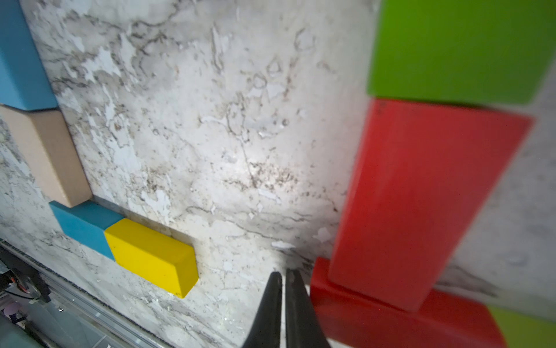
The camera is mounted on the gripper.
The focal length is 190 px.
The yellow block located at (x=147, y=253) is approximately 32 millimeters in width.
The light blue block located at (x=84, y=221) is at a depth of 132 millimeters.
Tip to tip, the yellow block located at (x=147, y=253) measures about 66 millimeters.
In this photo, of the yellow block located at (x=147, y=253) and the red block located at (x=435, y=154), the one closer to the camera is the red block.
